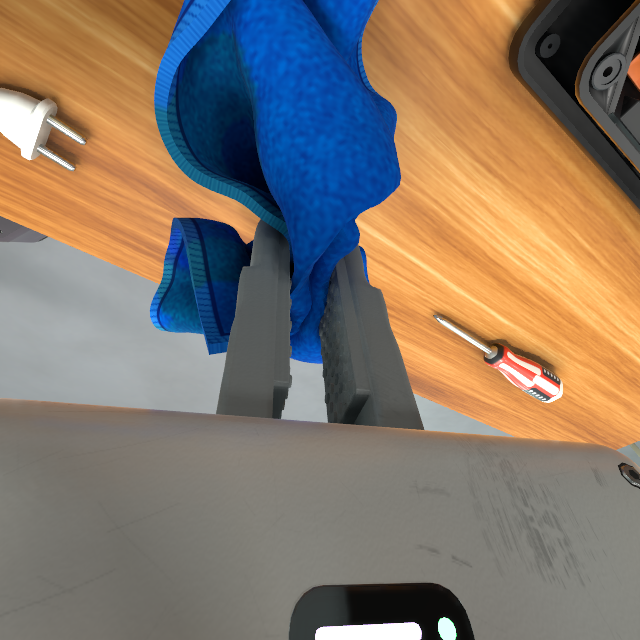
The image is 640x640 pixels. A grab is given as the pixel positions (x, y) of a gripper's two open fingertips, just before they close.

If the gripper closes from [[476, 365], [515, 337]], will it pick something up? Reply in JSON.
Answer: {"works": true}

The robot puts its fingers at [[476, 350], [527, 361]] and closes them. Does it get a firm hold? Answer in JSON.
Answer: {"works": false, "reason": "finger_hits_object"}

